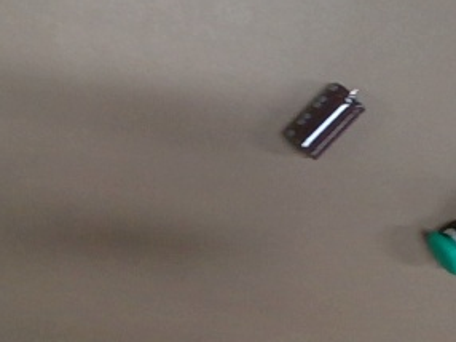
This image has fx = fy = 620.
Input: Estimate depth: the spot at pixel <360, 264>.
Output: 49.9 cm.
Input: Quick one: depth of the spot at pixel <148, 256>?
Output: 48.1 cm.
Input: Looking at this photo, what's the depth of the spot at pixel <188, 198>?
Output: 47.5 cm.
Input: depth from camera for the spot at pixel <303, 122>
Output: 45.3 cm.
